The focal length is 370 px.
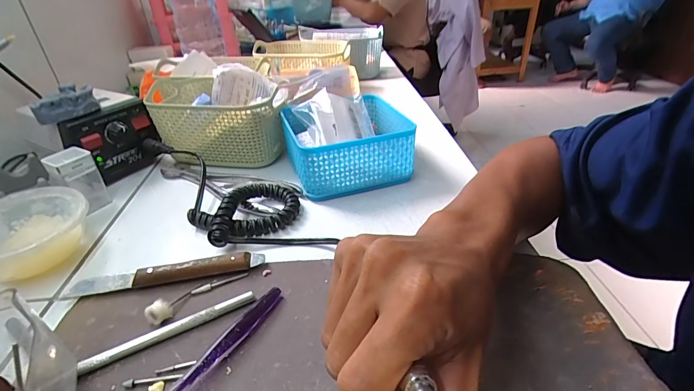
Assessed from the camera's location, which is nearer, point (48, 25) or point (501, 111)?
point (48, 25)

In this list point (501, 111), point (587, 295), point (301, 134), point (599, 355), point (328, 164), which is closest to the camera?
point (599, 355)

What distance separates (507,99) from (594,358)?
102.32 inches

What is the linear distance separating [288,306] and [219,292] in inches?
2.27

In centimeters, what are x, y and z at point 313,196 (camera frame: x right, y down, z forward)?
(-3.6, 0.1, 38.8)

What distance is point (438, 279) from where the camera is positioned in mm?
150

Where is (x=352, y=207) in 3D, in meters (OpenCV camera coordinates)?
(0.006, 0.012, 0.381)

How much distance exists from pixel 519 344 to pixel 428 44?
174.0 cm

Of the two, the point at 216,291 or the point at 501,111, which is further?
the point at 501,111

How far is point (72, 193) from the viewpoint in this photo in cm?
34.5

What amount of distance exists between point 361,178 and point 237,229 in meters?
0.138

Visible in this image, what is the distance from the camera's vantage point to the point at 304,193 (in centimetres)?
39.3

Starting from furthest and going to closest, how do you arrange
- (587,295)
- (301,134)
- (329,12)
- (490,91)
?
(490,91) > (329,12) > (301,134) > (587,295)

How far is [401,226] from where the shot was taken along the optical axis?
354mm

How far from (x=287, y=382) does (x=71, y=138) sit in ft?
1.152

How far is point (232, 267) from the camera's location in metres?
0.297

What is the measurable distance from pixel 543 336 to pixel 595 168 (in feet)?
0.506

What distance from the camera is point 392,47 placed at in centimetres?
166.7

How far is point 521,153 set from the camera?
1.087 feet

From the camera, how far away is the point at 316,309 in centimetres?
26.7

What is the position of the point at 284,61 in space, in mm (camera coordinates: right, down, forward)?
(-106, -226, 622)

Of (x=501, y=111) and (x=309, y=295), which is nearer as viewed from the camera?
(x=309, y=295)

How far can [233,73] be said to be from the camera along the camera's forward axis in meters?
0.485
